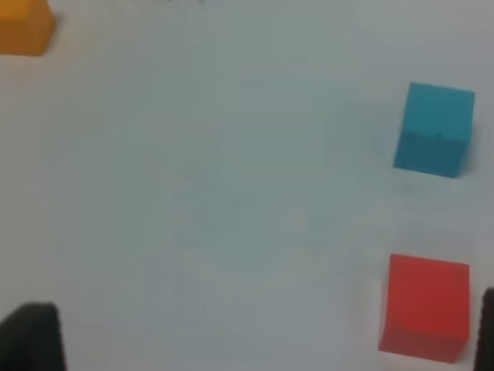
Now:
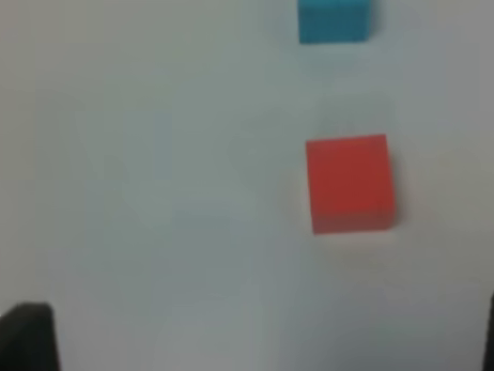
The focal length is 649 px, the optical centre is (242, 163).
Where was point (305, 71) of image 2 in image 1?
[394, 191]
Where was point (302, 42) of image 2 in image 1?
[395, 165]
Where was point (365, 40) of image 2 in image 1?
[455, 176]
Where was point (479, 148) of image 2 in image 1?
out of view
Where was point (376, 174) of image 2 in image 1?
[455, 301]
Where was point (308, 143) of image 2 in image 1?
[392, 256]
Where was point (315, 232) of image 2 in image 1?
[380, 347]
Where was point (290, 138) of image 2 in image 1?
[369, 250]
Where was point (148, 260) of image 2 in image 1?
[210, 333]
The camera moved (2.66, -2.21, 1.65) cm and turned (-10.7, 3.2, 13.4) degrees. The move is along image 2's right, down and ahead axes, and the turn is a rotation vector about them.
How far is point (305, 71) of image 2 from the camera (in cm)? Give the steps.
In image 1: (394, 191)
Lens distortion: small
Corrected for the turn = (394, 191) rotated by (10.7, -3.2, -13.4) degrees = (346, 38)
Parallax in x = 346 - 305 = 41 px
Pixels from centre = 346 - 242 = 104 px
Depth = (focal length × move right - pixels from centre × move ahead) / parallax = (649 × 2.66 - 104 × 1.65) / 41 = (1726.34 - 171.6) / 41 = 1554.74 / 41 = 37.9 cm
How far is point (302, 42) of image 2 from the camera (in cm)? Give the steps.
In image 1: (395, 165)
Lens distortion: small
Corrected for the turn = (395, 165) rotated by (10.7, -3.2, -13.4) degrees = (342, 12)
Parallax in x = 342 - 302 = 40 px
Pixels from centre = 342 - 242 = 100 px
Depth = (focal length × move right - pixels from centre × move ahead) / parallax = (649 × 2.66 - 100 × 1.65) / 40 = (1726.34 - 165) / 40 = 1561.34 / 40 = 39.0 cm
